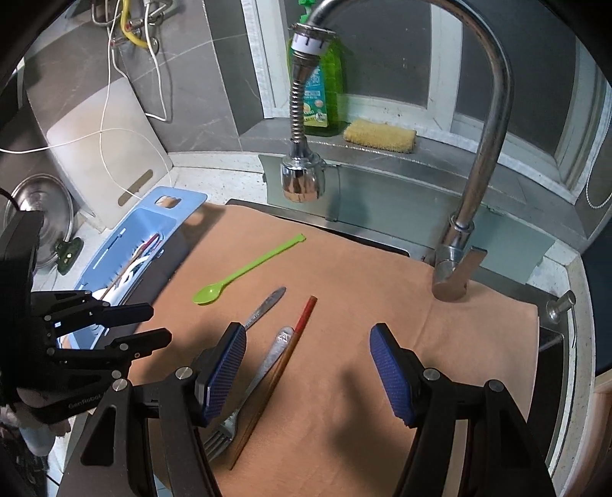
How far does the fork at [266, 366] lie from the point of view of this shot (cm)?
about 23.4 cm

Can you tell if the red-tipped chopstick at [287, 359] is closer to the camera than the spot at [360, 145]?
yes

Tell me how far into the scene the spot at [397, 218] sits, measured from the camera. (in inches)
about 13.1 in

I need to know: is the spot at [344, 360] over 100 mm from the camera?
yes

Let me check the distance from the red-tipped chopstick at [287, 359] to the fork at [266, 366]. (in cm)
about 2.4 cm

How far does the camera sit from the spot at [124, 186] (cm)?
about 47.7 cm

